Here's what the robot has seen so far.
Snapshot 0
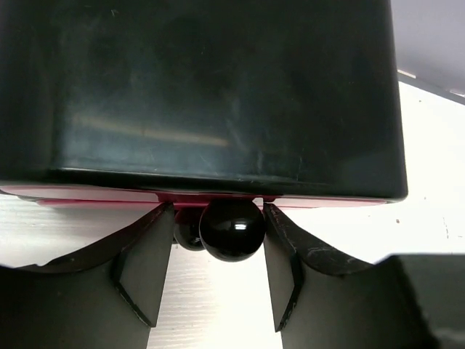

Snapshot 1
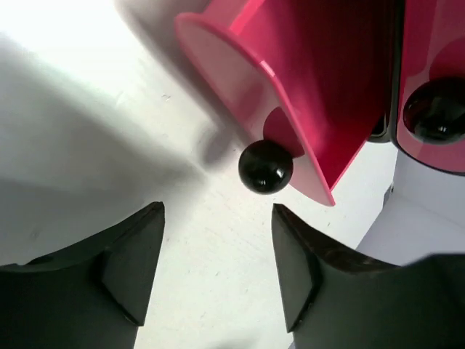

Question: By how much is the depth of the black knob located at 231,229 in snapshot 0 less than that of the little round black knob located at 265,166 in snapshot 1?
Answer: 2.6 cm

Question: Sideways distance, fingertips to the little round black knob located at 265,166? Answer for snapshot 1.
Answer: right: 2.6 cm

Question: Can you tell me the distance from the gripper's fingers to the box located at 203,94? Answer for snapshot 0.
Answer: 6.4 cm

